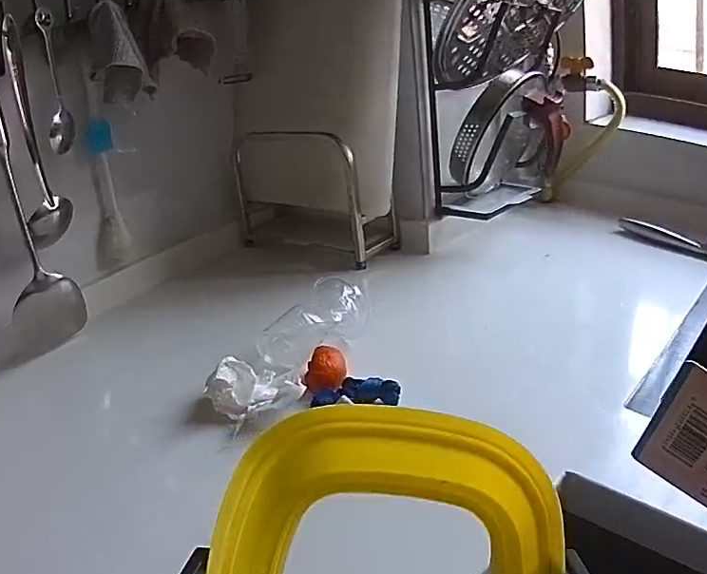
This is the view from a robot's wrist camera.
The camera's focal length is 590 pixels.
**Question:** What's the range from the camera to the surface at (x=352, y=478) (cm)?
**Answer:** 12.4 cm.

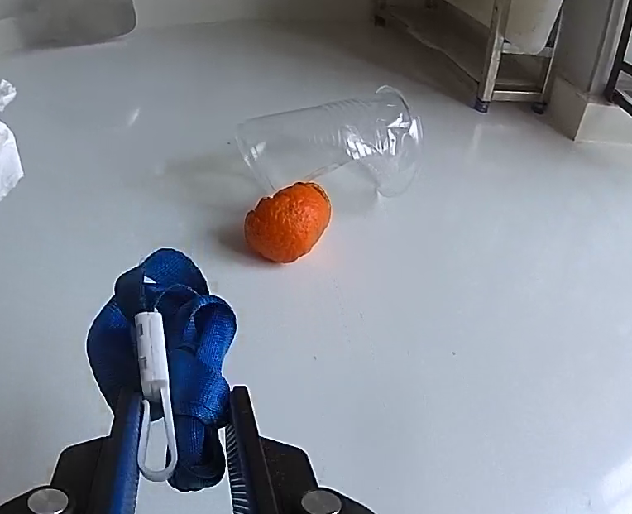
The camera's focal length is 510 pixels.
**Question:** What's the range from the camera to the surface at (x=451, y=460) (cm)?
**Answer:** 19.3 cm.

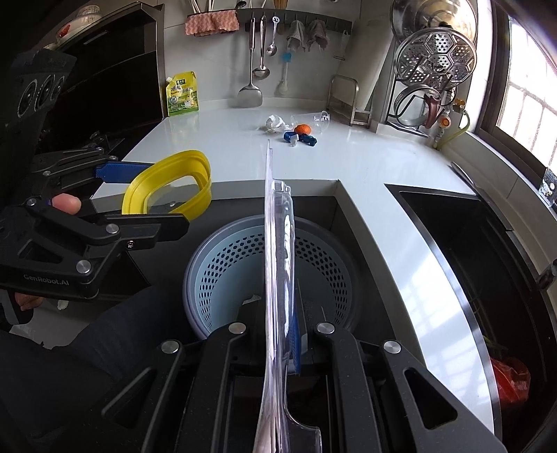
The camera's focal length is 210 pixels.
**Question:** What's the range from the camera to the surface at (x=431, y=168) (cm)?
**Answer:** 48.3 cm.

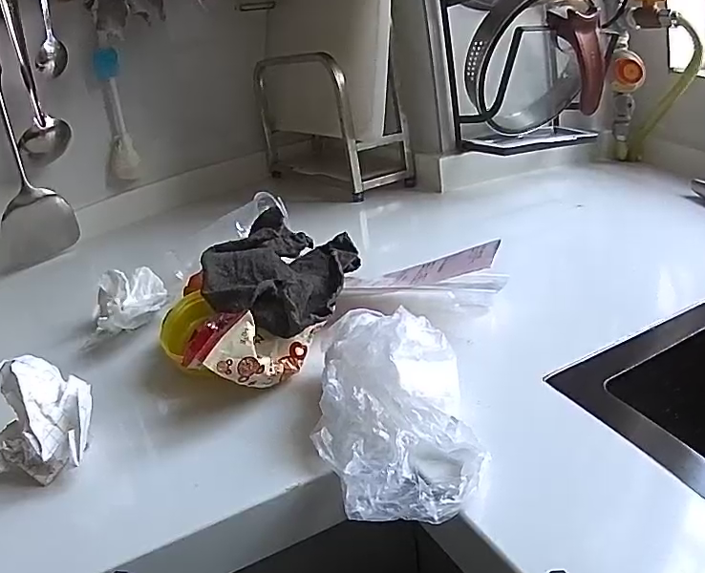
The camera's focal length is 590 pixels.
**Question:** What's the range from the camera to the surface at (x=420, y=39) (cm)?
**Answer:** 59.9 cm.

